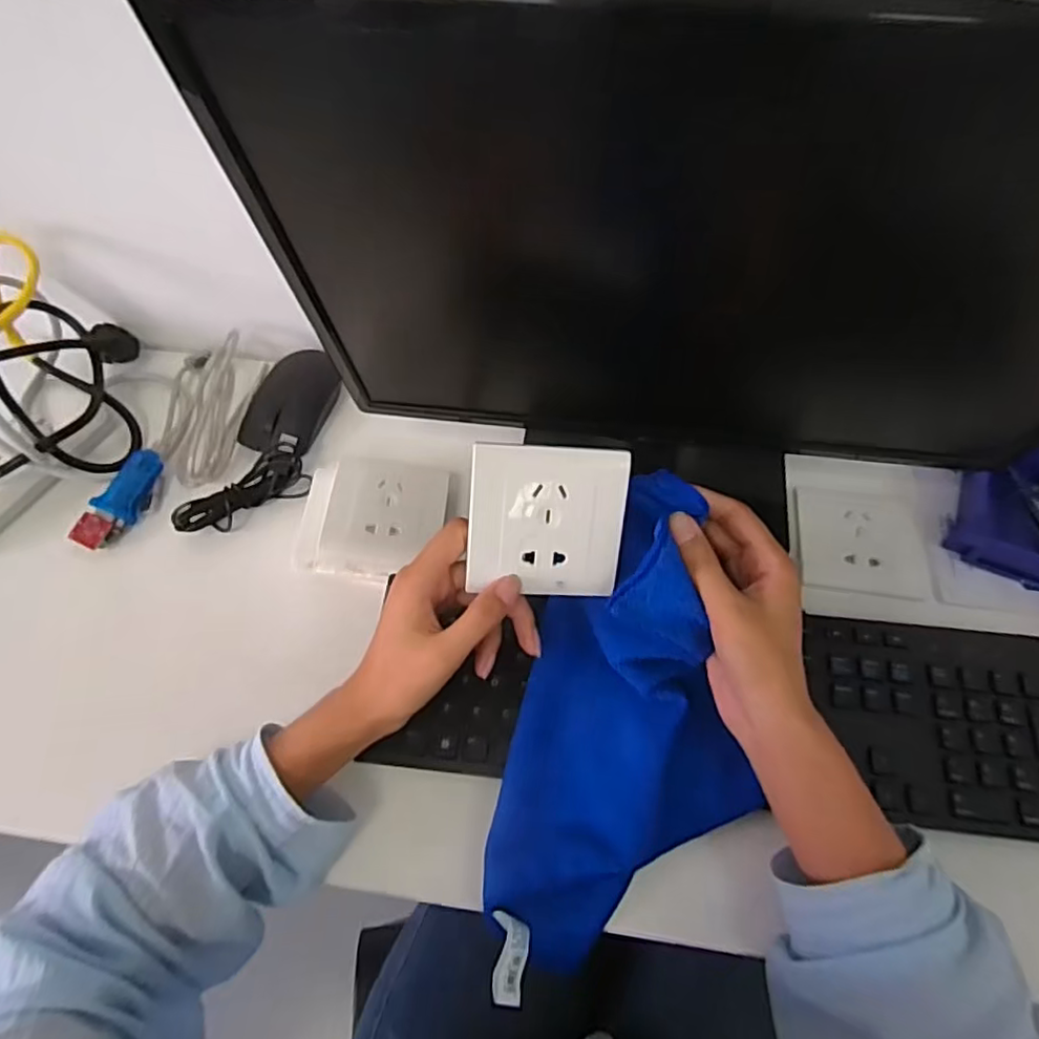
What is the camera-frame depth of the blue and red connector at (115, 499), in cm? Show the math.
Edges: (158, 454), (76, 543)
Physical size parallel to the image plane ~ 9.4 cm
Apparent size = sqrt((158 - 76)**2 + (543 - 454)**2) = 121 px
Focal length ~ 660 px
Depth = focal length * physical size / apparent size = 660 * 9.4 / 121 = 51.3 cm
